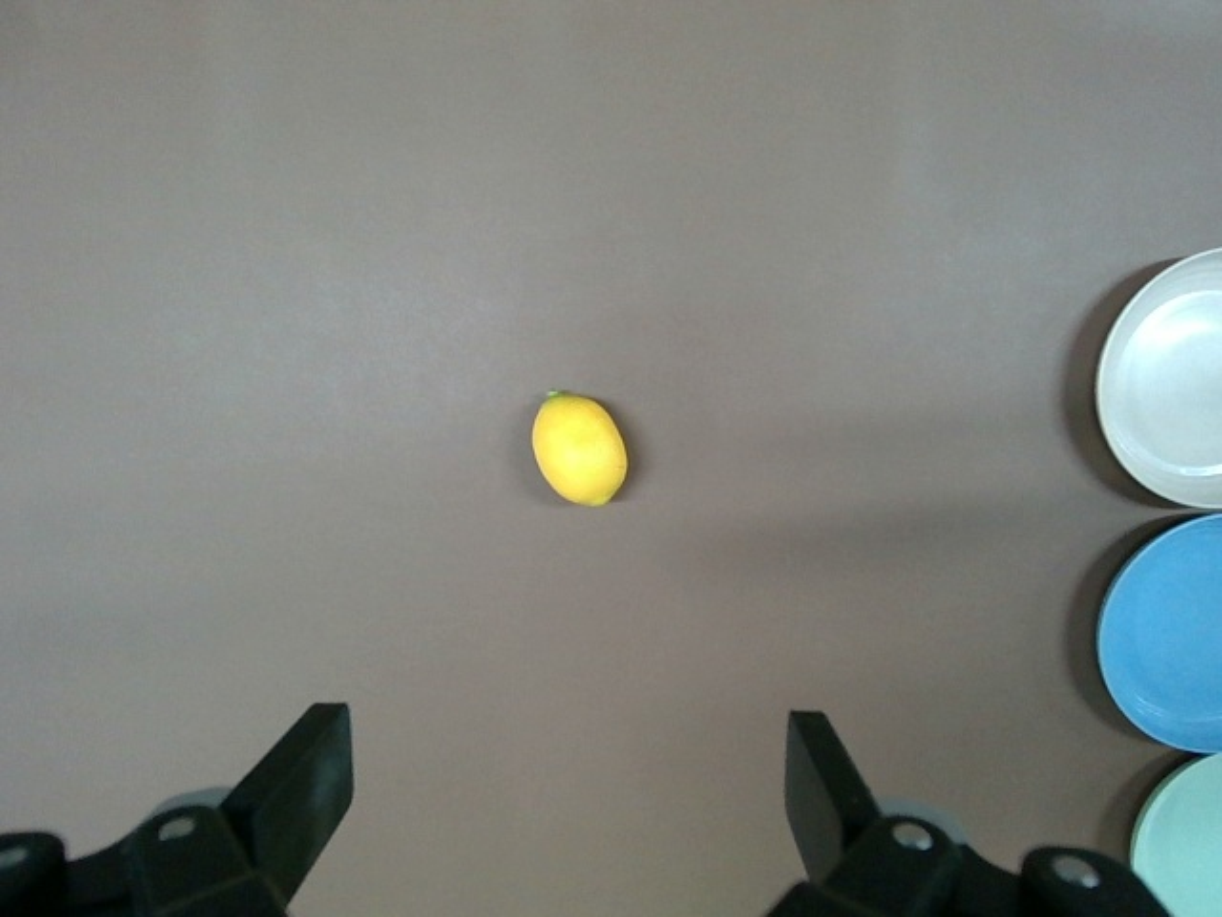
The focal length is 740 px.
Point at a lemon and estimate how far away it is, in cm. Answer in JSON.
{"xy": [579, 444], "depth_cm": 52.7}
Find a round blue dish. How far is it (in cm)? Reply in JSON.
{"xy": [1159, 621], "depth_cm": 56.7}
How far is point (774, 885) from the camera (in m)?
0.601
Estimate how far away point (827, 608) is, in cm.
57.9
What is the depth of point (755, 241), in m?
0.553
